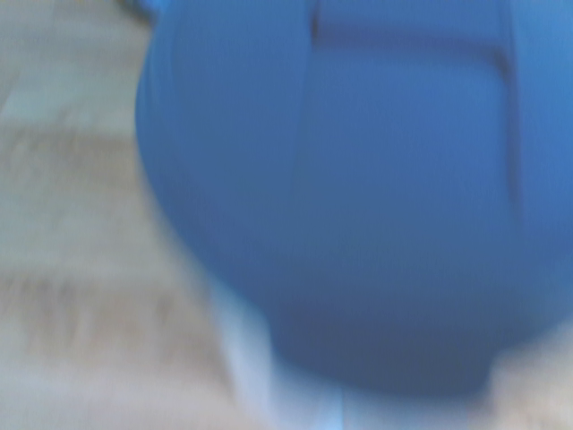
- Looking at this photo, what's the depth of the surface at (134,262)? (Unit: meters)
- 0.327m
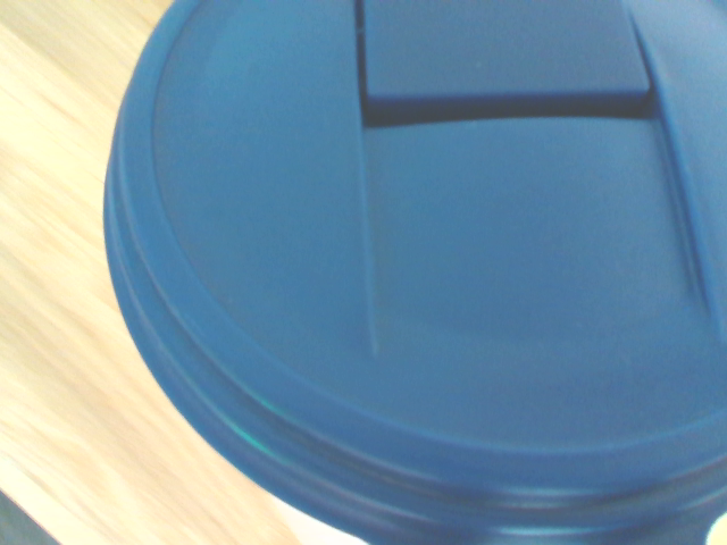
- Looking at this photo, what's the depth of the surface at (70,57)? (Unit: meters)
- 0.451m
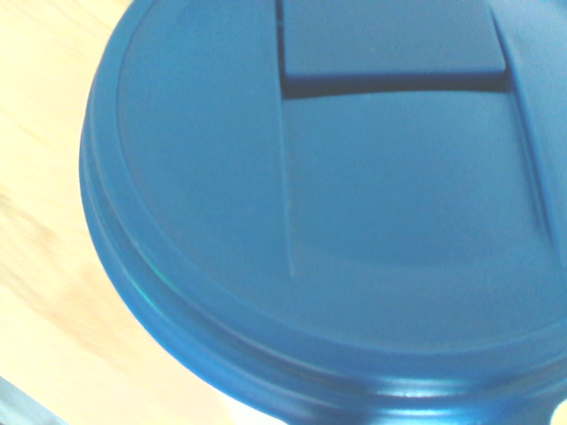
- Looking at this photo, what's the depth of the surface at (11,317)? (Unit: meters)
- 0.390m
